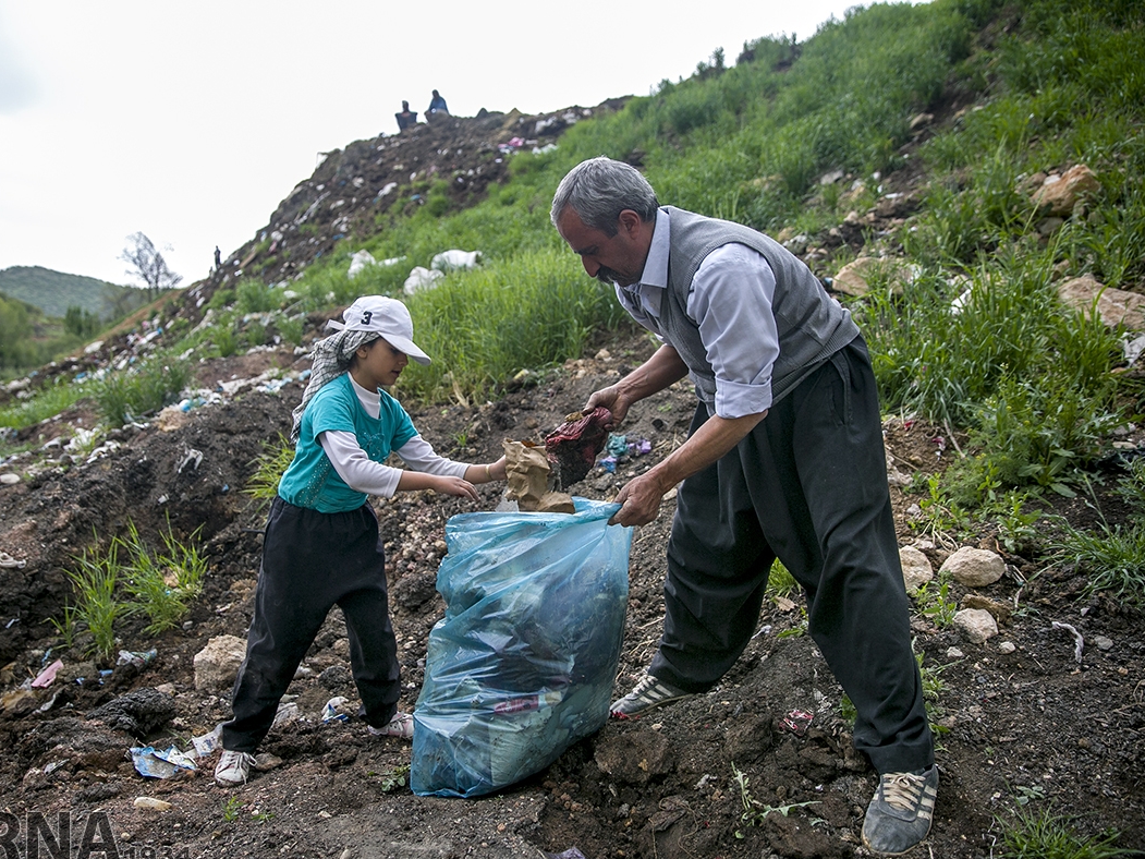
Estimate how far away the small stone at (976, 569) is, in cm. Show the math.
Edge pixels: (940, 567), (1006, 567)
Real size ~ 22.4 cm
Apparent size = 1006 - 940 = 66 px
Focal length ~ 710 px
Distance = focal length * real size / apparent size = 710 * 22.4 / 66 = 241.0 cm
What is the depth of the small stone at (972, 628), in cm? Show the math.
Edge pixels: (955, 626), (997, 626)
Real size ~ 13.1 cm
Apparent size = 997 - 955 = 42 px
Distance = focal length * real size / apparent size = 710 * 13.1 / 42 = 221.5 cm
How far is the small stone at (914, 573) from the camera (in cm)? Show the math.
Edge pixels: (903, 547), (912, 595)
Real size ~ 17.4 cm
Apparent size = sqrt((912 - 903)**2 + (595 - 547)**2) = 49 px
Distance = focal length * real size / apparent size = 710 * 17.4 / 49 = 252.1 cm
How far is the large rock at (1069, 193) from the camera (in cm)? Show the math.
Edge pixels: (1038, 207), (1089, 168)
Real size ~ 35.5 cm
Apparent size = sqrt((1089 - 1038)**2 + (207 - 168)**2) = 64 px
Distance = focal length * real size / apparent size = 710 * 35.5 / 64 = 393.8 cm
